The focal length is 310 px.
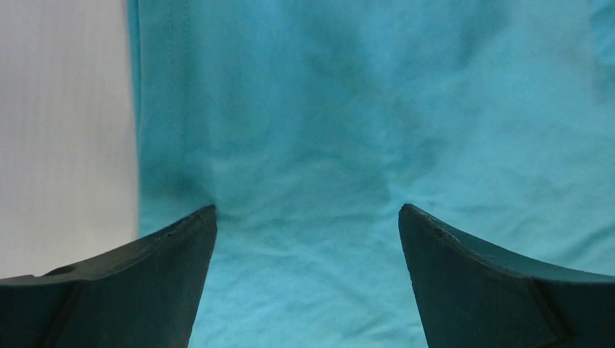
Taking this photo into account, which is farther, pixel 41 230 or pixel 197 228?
pixel 41 230

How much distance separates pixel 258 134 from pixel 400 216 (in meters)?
0.078

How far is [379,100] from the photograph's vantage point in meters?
0.149

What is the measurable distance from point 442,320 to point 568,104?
0.456 ft

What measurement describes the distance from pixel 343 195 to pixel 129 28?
120mm

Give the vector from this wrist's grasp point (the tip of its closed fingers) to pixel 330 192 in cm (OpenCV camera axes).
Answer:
(1.2, -1.0, 1.1)

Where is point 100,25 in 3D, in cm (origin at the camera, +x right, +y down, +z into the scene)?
(-8.4, -6.0, 12.4)

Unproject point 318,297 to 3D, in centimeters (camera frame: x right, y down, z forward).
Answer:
(0.5, 7.1, 18.1)

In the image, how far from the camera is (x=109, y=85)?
13.1 cm

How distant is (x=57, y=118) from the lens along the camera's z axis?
13.2 cm

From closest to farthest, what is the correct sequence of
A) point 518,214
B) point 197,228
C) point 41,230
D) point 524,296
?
point 524,296, point 197,228, point 41,230, point 518,214

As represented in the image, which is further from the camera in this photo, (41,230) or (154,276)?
(41,230)

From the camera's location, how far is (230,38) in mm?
132

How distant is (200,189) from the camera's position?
151 millimetres

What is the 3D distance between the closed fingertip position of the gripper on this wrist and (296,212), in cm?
1.3

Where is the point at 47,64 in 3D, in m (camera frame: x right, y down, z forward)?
(-0.107, -0.045, 0.126)

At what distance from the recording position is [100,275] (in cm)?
7.0

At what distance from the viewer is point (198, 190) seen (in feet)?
0.494

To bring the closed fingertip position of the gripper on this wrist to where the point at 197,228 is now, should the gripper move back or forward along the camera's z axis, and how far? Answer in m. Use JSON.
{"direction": "back", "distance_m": 0.024}

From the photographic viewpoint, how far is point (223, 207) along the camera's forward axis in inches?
6.11

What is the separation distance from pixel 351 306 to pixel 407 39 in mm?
148

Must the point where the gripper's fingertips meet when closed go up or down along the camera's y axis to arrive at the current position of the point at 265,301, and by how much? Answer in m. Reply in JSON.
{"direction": "down", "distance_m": 0.053}

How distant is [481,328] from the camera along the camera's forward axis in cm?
7.8

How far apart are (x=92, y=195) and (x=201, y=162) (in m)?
0.053

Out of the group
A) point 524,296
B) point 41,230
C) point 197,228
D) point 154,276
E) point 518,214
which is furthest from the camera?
point 518,214

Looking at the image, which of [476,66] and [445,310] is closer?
[445,310]
